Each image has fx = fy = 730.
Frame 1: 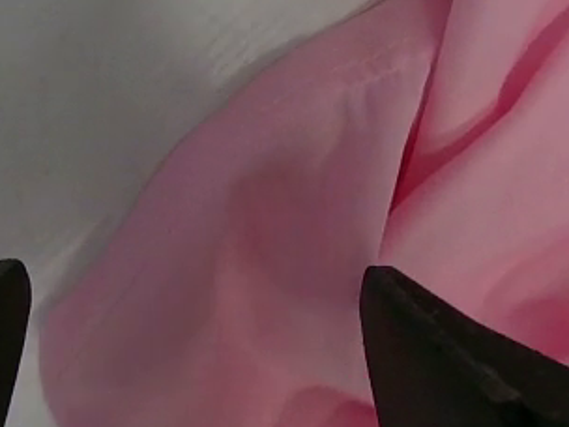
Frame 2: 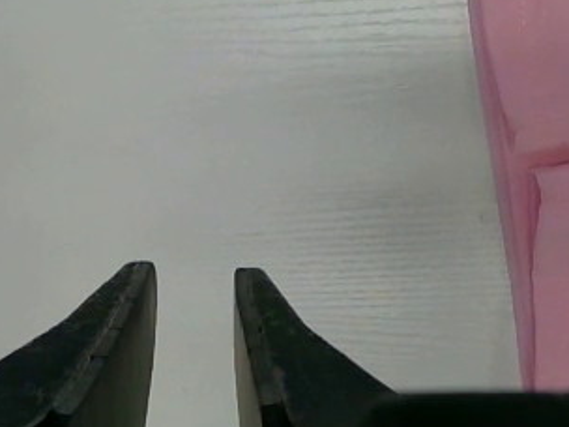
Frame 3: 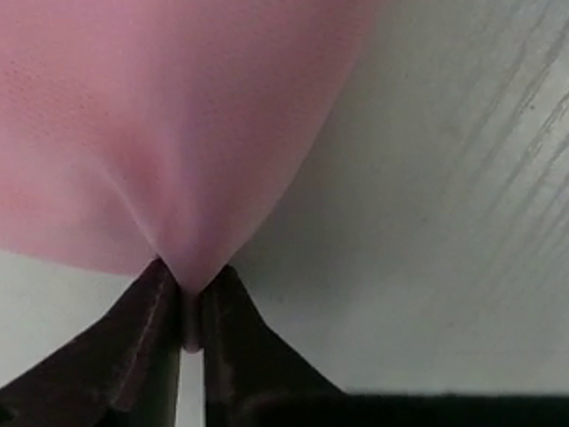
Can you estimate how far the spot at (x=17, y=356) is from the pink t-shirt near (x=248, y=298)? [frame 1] ~0.057 metres
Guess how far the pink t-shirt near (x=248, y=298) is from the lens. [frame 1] ~0.179 metres
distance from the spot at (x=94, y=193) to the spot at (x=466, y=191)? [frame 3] ~0.070 metres
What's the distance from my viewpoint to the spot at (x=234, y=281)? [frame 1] ~0.177 metres
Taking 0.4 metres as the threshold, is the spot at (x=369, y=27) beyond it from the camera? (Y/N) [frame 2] N
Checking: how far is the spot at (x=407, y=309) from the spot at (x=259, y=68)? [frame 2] ~0.109 metres
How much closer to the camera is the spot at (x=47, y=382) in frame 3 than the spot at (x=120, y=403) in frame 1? 0.101 metres
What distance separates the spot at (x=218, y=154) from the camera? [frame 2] ~0.290 metres
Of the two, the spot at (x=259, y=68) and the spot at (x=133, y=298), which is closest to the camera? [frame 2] the spot at (x=133, y=298)
